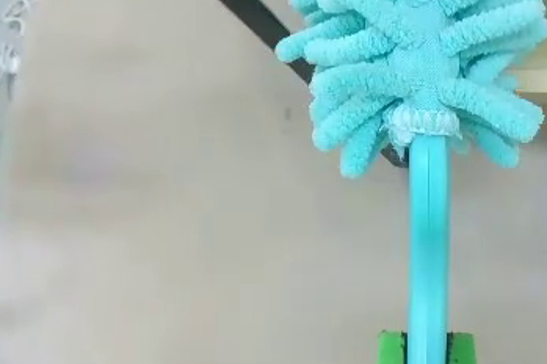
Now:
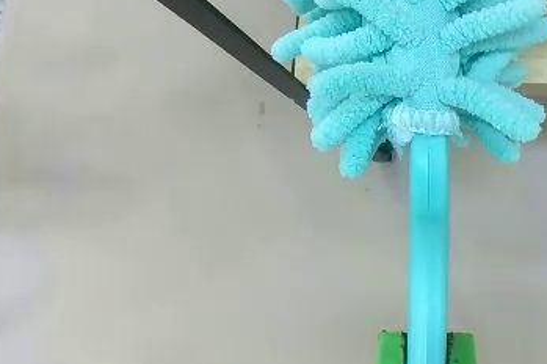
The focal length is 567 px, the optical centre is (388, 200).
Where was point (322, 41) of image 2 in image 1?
moved
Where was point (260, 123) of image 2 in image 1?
[285, 128]
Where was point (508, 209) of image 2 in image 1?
[521, 215]
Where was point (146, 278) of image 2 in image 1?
[169, 275]
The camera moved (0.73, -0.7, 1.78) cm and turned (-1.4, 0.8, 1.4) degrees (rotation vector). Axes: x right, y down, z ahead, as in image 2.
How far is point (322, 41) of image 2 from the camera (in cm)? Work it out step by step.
Same point in image 1: it moved, so can't triangulate
Estimated depth ≈ 12.5 cm
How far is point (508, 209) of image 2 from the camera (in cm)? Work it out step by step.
Same point in image 1: (521, 215)
Lens distortion: small
Corrected for the turn = (521, 215) rotated by (1.4, -0.8, -1.4) degrees = (513, 198)
Shift in y = 198 − 209 = -11 px
Pixels from centre = 198 − 200 = -2 px
Depth = (focal length × move down − pixels from centre × move ahead) / shift = (567 × (-0.7) − (-2) × 1.78) / (-11) = (-396.9 − (-3.56)) / (-11) = -393.34 / (-11) = 35.8 cm
